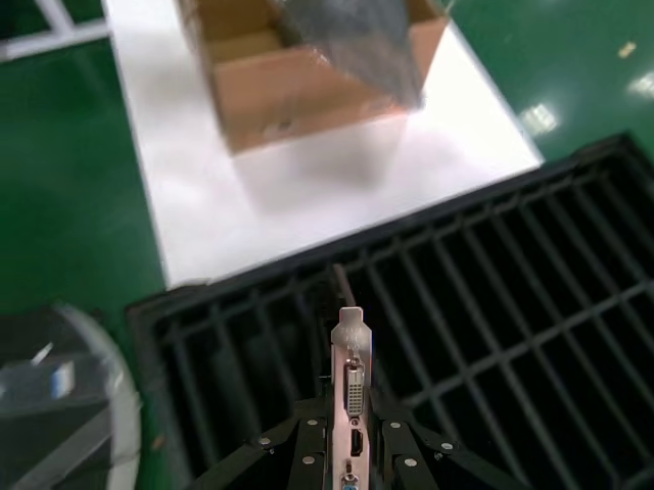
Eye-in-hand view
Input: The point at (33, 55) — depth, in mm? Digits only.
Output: 1459
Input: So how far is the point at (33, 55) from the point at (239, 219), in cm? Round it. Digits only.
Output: 148
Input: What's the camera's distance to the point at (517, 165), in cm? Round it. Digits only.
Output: 64
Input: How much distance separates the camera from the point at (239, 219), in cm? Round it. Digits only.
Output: 55
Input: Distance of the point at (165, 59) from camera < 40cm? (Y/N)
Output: N
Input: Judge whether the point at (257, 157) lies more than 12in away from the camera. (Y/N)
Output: Y
